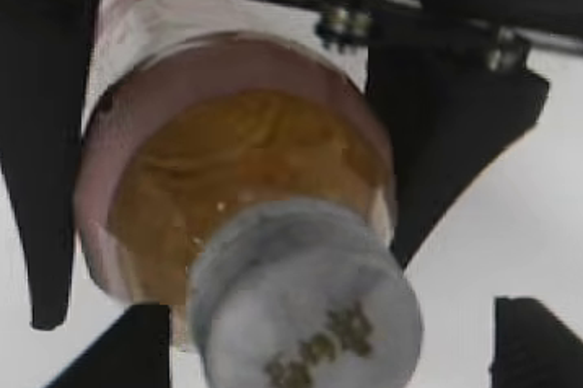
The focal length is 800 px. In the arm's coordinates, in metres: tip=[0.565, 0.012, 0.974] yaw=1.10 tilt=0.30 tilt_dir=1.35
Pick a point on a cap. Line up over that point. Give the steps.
Cap: at (305, 326)
Where the gripper would land: (176, 87)
Offset right in the picture ≈ -0.011 m (measured parallel to the ground, though from here the point appears right of the landing spot)
Offset up in the picture ≈ 0.020 m (measured parallel to the ground, though from here the point appears below the landing spot)
Picture right, in the arm's axes = (cos(yaw), sin(yaw)) = (cos(1.10), sin(1.10)) = (0.454, 0.891)
Picture up, in the arm's axes = (-sin(yaw), cos(yaw)) = (-0.891, 0.454)
Move = offset right × picture right + offset up × picture up = -0.011 × (0.454, 0.891) + 0.020 × (-0.891, 0.454) = (-0.023, -0.001) m
New position = tip + move = (0.565, 0.012) + (-0.023, -0.001) = (0.542, 0.011) m
Length of the move = √((-0.023)² + (-0.001)²) = 0.023 m
Lined up to begin with (within 0.02 m)? 0.023 ≥ 0.02, so no
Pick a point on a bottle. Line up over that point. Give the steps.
Bottle: at (230, 160)
Where the gripper would land: (176, 87)
Offset right in the picture ≈ -0.013 m (measured parallel to the ground, though from here the point appears right of the landing spot)
Offset up in the picture ≈ 0.029 m (measured parallel to the ground, though from here the point appears below the landing spot)
Picture right, in the arm's axes = (cos(yaw), sin(yaw)) = (cos(1.10), sin(1.10)) = (0.454, 0.891)
Picture up, in the arm's axes = (-sin(yaw), cos(yaw)) = (-0.891, 0.454)
Move = offset right × picture right + offset up × picture up = -0.013 × (0.454, 0.891) + 0.029 × (-0.891, 0.454) = (-0.032, 0.002) m
New position = tip + move = (0.565, 0.012) + (-0.032, 0.002) = (0.533, 0.014) m
Length of the move = √((-0.032)² + 0.002²) = 0.032 m
Lined up to begin with (within 0.02 m)? 0.032 ≥ 0.02, so no
